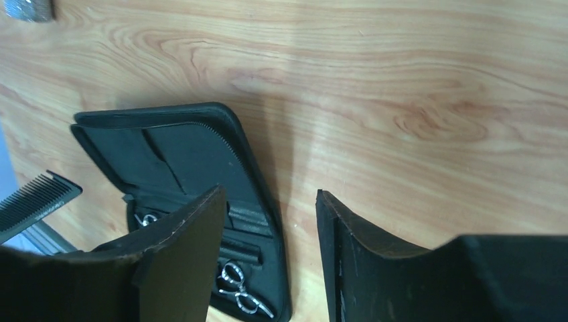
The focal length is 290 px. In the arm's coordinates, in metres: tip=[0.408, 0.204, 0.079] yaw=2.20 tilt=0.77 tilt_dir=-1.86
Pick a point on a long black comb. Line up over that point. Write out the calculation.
Long black comb: pixel (48, 192)
Where the gripper would land: (319, 161)
Offset right in the picture ≈ -0.164 m
Offset up in the picture ≈ -0.020 m
Picture right, in the arm's axes = (cos(yaw), sin(yaw)) = (cos(2.20), sin(2.20)) = (-0.589, 0.808)
Picture up, in the arm's axes = (-sin(yaw), cos(yaw)) = (-0.808, -0.589)
Move = offset right × picture right + offset up × picture up = -0.164 × (-0.589, 0.808) + (-0.020) × (-0.808, -0.589) = (0.113, -0.121) m
New position = tip + move = (0.408, 0.204) + (0.113, -0.121) = (0.521, 0.083) m
Distance to move = √(0.113² + (-0.121)²) = 0.166 m
Already lined up (within 0.02 m)? 0.166 ≥ 0.02, so no
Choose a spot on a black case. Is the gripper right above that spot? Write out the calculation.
Black case: pixel (168, 151)
Where the gripper would land: (319, 161)
Offset right in the picture ≈ -0.133 m
Offset up in the picture ≈ -0.005 m, ignoring height (the point only appears above the landing spot because of the viewpoint)
Picture right, in the arm's axes = (cos(yaw), sin(yaw)) = (cos(2.20), sin(2.20)) = (-0.589, 0.808)
Picture up, in the arm's axes = (-sin(yaw), cos(yaw)) = (-0.808, -0.589)
Move = offset right × picture right + offset up × picture up = -0.133 × (-0.589, 0.808) + (-0.005) × (-0.808, -0.589) = (0.082, -0.105) m
New position = tip + move = (0.408, 0.204) + (0.082, -0.105) = (0.490, 0.099) m
Distance to move = √(0.082² + (-0.105)²) = 0.133 m
Lined up (within 0.02 m)? 0.133 ≥ 0.02, so no
